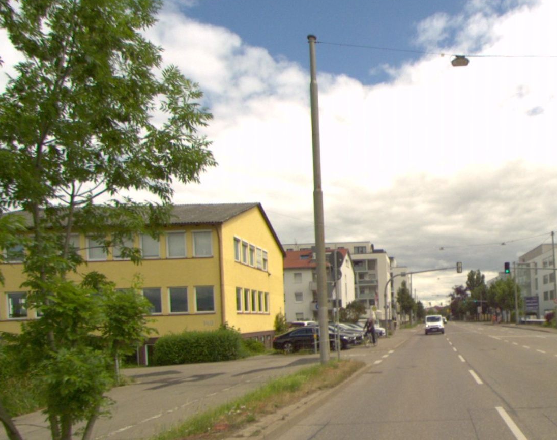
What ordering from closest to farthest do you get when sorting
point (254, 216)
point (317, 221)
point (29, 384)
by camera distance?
point (29, 384) < point (317, 221) < point (254, 216)

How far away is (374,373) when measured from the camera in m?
14.1

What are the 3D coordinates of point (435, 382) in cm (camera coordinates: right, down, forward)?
(385, 404, 1087)

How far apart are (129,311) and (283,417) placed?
3.73m

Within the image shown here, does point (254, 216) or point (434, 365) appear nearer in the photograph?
point (434, 365)

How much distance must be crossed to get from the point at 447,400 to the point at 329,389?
2.88m

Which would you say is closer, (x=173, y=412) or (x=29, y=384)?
(x=29, y=384)

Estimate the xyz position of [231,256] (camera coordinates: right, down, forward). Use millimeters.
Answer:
(-2660, 2388, 31712)

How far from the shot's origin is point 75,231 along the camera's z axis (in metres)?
5.78

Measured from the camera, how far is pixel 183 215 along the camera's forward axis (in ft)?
113

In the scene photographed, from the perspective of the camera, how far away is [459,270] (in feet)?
126

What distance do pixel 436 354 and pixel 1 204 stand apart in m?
18.6

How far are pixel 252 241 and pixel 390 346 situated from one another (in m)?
13.9

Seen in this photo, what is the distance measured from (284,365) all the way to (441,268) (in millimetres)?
23048

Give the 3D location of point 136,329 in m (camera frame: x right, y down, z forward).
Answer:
(-1.28, 1.07, 4.93)

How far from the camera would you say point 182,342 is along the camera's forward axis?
26.1 m

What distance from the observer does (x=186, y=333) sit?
87.8 ft

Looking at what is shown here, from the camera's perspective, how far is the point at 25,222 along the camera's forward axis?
4.59 metres

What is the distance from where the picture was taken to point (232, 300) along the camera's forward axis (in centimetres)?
3101

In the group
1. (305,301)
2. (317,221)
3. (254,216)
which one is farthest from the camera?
(305,301)

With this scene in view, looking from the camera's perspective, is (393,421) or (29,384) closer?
(29,384)

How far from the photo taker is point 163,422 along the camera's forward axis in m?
11.0

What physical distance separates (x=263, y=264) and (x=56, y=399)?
34093mm
